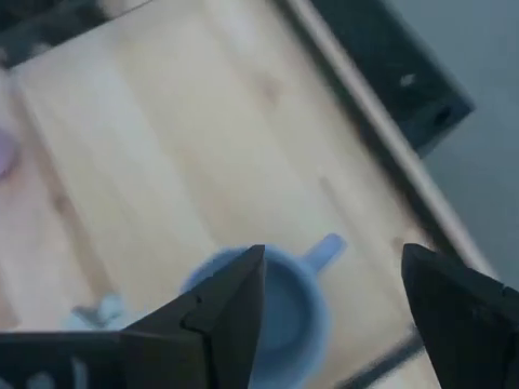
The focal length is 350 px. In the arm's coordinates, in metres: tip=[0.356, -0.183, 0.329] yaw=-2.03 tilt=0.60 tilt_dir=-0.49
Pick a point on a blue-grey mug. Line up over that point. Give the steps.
Blue-grey mug: pixel (297, 354)
Where the gripper would land: (306, 273)
Error right in the picture: about -0.008 m
Error up in the picture: about -0.049 m
Picture right, in the arm's axes = (cos(yaw), sin(yaw)) = (cos(-2.03), sin(-2.03)) = (-0.443, -0.896)
Picture up, in the arm's axes = (-sin(yaw), cos(yaw)) = (0.896, -0.443)
Move = error right * picture right + error up * picture up = -0.008 * (-0.443, -0.896) + (-0.049) * (0.896, -0.443) = (-0.040, 0.029) m
New position = tip + move = (0.356, -0.183) + (-0.040, 0.029) = (0.316, -0.154) m
Length of the move = sqrt((-0.040)^2 + 0.029^2) = 0.049 m
Already lined up (within 0.02 m)? 0.049 >= 0.02, so no
